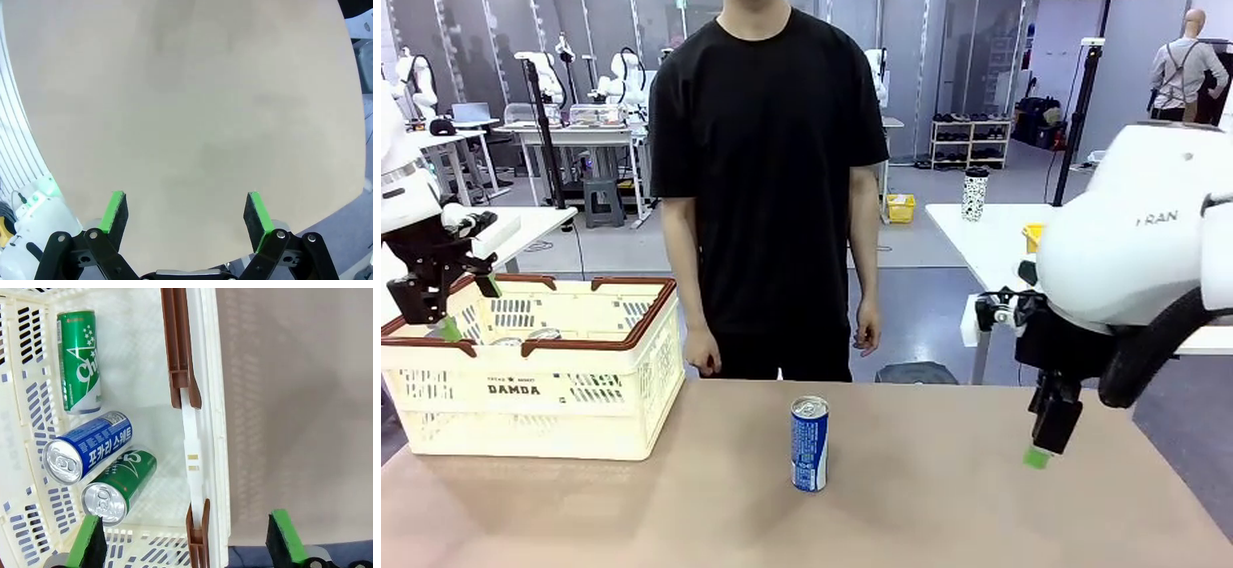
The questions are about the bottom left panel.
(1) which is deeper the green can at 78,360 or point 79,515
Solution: point 79,515
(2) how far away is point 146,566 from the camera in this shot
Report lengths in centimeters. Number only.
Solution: 34.7
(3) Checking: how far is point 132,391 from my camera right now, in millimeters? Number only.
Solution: 389
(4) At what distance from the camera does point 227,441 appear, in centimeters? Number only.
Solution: 38.1
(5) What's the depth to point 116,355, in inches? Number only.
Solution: 15.0
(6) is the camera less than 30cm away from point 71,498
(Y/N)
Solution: N
